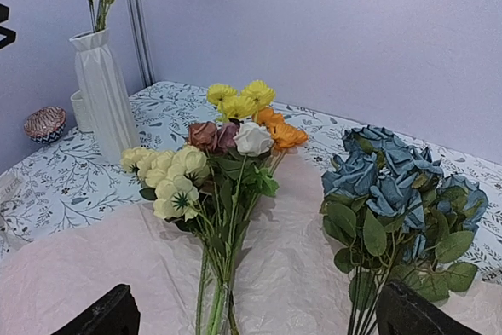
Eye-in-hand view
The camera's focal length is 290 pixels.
To decrease the gap between the white ribbed vase and the orange flower near (287, 135) by moving only the white ribbed vase, do I sweep it right or left in the image? Return JSON.
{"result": "right"}
To correct an aim that landed on the white ribbed vase when the orange flower near (287, 135) was the target, which way in the image should it move, right or left? Return JSON.
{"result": "right"}
